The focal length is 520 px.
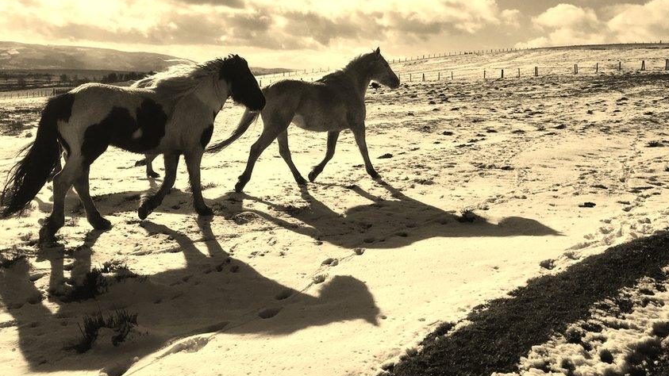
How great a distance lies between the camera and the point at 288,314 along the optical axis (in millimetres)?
4790

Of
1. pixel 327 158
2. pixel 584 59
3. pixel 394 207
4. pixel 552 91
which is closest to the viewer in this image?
pixel 394 207

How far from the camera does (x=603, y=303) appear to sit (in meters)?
4.37

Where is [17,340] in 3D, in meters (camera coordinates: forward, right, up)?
(4.42, -2.70, -1.30)

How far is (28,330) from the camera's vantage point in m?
4.59

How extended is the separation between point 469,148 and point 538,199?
4.75 m

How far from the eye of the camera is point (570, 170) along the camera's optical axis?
1056 cm

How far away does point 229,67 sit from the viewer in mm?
8133

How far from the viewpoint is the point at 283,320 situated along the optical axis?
15.3 feet

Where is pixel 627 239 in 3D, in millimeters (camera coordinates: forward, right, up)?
(6056, 3434, -609)

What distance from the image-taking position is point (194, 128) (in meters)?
7.60

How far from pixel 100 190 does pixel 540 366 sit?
8547 mm

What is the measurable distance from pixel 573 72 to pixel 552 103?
67.4 ft

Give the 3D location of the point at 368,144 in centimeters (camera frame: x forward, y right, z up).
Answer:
(1499, 99, 126)

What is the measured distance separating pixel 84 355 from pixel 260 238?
10.6 ft

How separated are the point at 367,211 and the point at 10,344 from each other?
17.2ft

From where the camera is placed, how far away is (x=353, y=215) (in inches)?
323

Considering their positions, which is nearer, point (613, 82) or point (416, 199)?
point (416, 199)

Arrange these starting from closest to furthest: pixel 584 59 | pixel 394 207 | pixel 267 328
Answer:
pixel 267 328 < pixel 394 207 < pixel 584 59

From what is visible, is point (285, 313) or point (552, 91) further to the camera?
point (552, 91)

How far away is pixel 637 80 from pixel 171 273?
98.0 feet

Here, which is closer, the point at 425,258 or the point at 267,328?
the point at 267,328

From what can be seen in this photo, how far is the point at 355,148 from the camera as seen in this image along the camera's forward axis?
1432 cm
